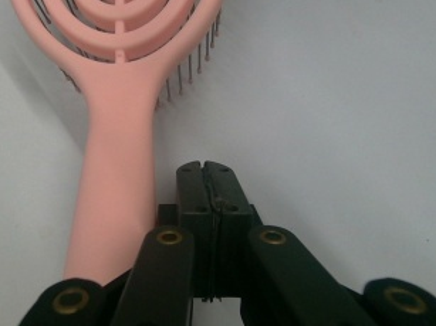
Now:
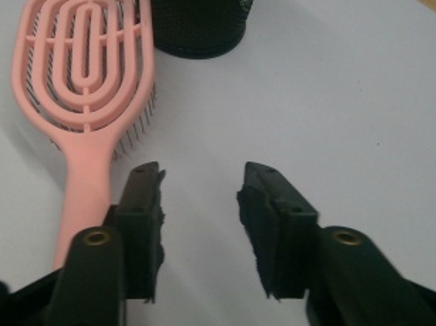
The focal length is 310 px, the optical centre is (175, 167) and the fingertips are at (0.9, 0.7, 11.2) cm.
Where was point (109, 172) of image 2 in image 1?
[151, 126]
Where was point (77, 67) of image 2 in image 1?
out of view
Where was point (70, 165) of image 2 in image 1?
[93, 113]
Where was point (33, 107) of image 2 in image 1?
[39, 19]
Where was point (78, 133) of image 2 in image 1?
[107, 64]
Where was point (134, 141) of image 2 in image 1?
[185, 82]
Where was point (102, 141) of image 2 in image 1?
[144, 78]
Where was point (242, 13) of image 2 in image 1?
out of view
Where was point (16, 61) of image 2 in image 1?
out of view
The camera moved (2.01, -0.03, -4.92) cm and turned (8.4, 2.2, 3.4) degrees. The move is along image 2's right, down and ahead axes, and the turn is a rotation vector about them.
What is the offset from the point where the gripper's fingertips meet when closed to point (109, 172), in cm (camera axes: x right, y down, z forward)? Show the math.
Same point in image 1: (151, 126)
Lens distortion: small
With the camera's turn undone = (151, 126) rotated by (-8.4, -2.2, -3.4) degrees = (138, 173)
Shift in x = 138 − 109 = 29 px
Pixels from centre = 138 − 175 = -37 px
Depth = (focal length × move right − pixels from centre × move ahead) / shift = (310 × 2.01 − (-37) × (-4.92)) / 29 = (623.1 − 182.04) / 29 = 441.06 / 29 = 15.2 cm
Right of the camera = (x − centre x) × depth / focal length = (109 − 175) × 15.2 / 310 = -3.2 cm
Down from the camera = (y − centre y) × depth / focal length = (172 − 167) × 15.2 / 310 = 0.2 cm
From the fingertips = (right, down, depth) − fingertips = (-3.2, 0.2, 15.2) − (0.9, 0.7, 11.2) = (-4.1, -0.5, 4.0) cm
Between the fingers? no
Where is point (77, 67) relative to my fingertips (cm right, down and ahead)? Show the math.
Same point in image 1: out of view, so can't triangulate
Depth ≈ 15.8 cm
Right of the camera = (x − centre x) × depth / focal length = (77 − 175) × 15.8 / 310 = -5.0 cm
Down from the camera = (y − centre y) × depth / focal length = (67 − 167) × 15.8 / 310 = -5.1 cm
From the fingertips = (right, down, depth) − fingertips = (-5.0, -5.1, 15.8) − (0.9, 0.7, 11.2) = (-5.9, -5.8, 4.6) cm
Between the fingers? no
